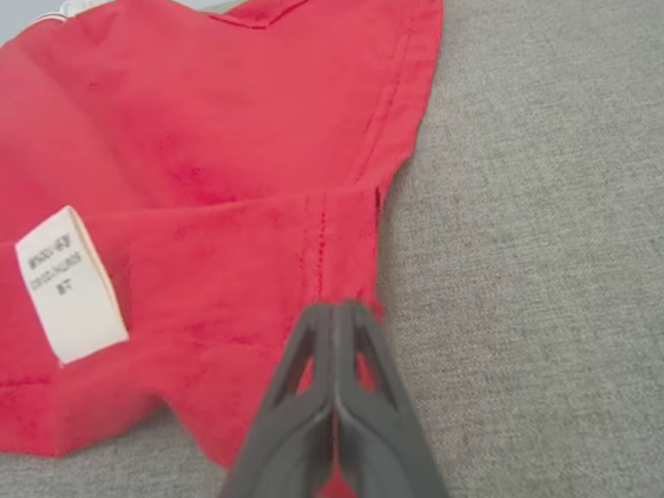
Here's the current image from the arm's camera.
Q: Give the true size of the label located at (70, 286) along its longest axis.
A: 34 mm
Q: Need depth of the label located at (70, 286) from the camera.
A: 141 mm
